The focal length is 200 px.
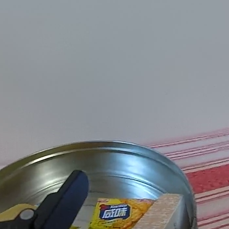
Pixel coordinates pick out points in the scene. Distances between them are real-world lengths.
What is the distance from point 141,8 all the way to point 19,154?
1.271 ft

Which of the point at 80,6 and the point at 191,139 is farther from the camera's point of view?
the point at 191,139

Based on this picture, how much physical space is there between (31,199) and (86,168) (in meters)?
0.099

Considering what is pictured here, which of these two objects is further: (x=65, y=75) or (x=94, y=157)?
(x=65, y=75)

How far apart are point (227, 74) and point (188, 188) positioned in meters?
0.290

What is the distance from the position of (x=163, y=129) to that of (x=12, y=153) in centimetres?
34.0

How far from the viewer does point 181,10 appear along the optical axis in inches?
12.61

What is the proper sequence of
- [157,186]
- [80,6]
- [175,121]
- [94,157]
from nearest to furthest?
[157,186] → [94,157] → [80,6] → [175,121]

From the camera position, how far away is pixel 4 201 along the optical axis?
9.19 inches

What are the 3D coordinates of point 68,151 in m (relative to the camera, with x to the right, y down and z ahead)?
(-0.069, 0.053, 0.290)

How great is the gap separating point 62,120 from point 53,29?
169 mm

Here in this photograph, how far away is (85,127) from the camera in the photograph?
0.392 metres

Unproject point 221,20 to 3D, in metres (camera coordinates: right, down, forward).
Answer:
(0.196, -0.186, 0.322)

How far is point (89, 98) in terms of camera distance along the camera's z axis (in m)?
0.375

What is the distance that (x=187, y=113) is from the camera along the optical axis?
38.3 centimetres

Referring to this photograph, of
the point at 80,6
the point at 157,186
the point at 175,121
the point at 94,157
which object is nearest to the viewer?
the point at 157,186

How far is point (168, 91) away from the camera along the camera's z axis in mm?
369

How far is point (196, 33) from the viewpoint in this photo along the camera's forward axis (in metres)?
0.333

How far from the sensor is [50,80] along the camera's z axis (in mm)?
364

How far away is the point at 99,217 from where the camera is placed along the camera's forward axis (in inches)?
7.95

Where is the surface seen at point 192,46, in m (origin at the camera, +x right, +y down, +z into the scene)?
(0.139, -0.128, 0.341)

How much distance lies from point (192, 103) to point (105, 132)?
180mm

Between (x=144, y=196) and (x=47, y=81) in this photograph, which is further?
(x=47, y=81)
